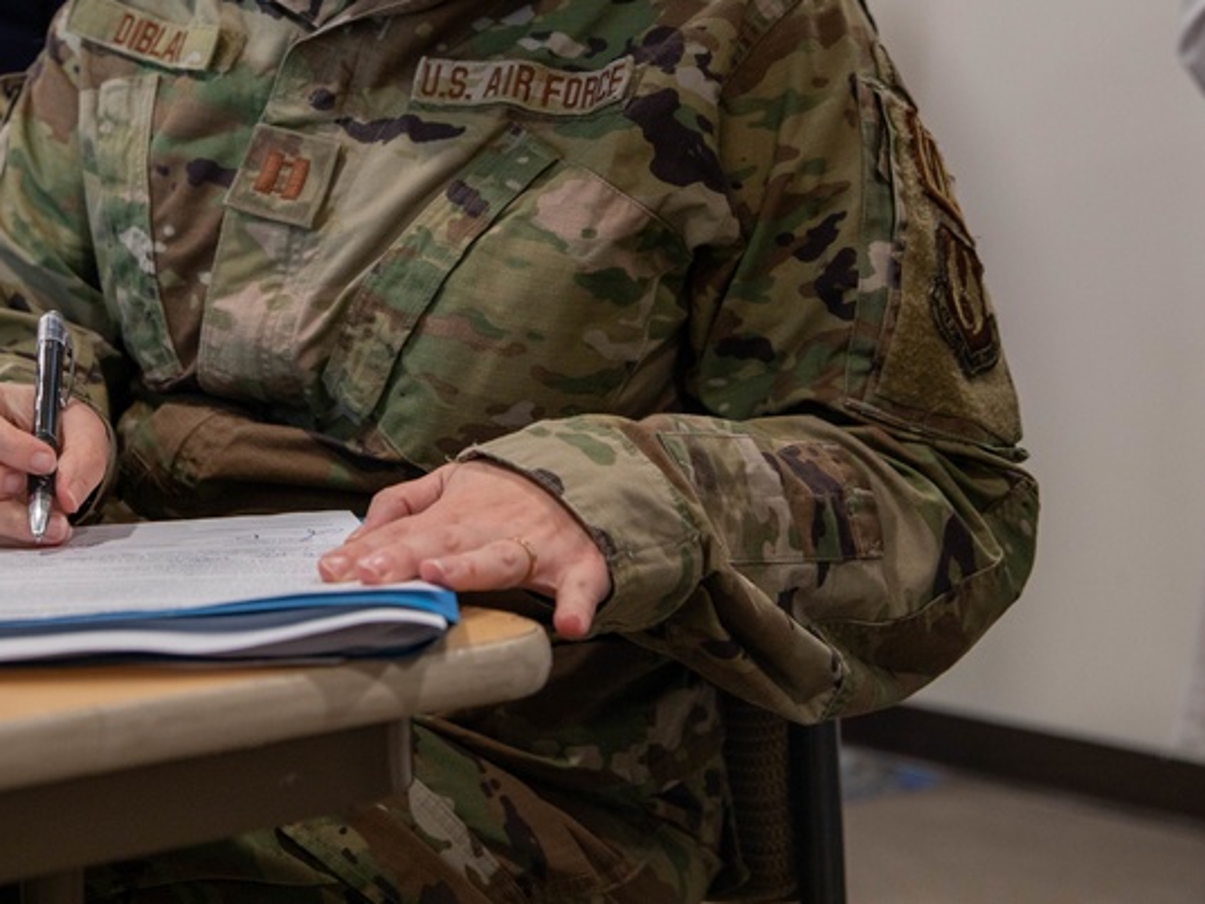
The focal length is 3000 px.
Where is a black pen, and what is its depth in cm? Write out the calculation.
Pixel: (48, 412)
Endpoints: (39, 538), (55, 311)
Span in pixels = sqrt((55 - 39)**2 + (538 - 311)**2) = 228 px
Actual span ~ 11.8 cm
Distance = focal length * actual span / span in pixels = 3000 * 11.8 / 228 = 155.3 cm
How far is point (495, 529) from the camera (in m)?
1.376
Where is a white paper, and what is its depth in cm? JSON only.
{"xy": [127, 599], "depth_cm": 131.7}
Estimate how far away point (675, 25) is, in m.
1.621
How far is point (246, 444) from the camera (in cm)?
163.9
